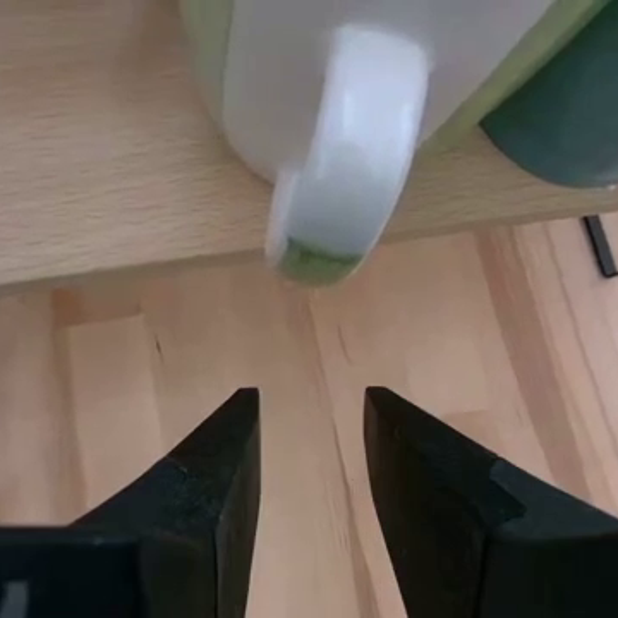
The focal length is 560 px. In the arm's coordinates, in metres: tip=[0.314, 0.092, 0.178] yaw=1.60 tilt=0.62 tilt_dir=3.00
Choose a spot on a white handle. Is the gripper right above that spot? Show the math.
White handle: at (335, 194)
Going straight down, the gripper lands at: (240, 439)
Gap right in the image ≈ -0.004 m
Gap up in the image ≈ 0.029 m
Image right, in the arm's axes = (cos(yaw), sin(yaw)) = (cos(1.60), sin(1.60)) = (-0.029, 1.000)
Image up, in the arm's axes = (-sin(yaw), cos(yaw)) = (-1.000, -0.029)
Move = gap right · image right + gap up · image up = -0.004 · (-0.029, 1.000) + 0.029 · (-1.000, -0.029) = (-0.029, -0.005) m
New position = tip + move = (0.314, 0.092) + (-0.029, -0.005) = (0.285, 0.087) m
Length of the move = √((-0.029)² + (-0.005)²) = 0.029 m
Lined up (within 0.02 m)? 0.029 ≥ 0.02, so no
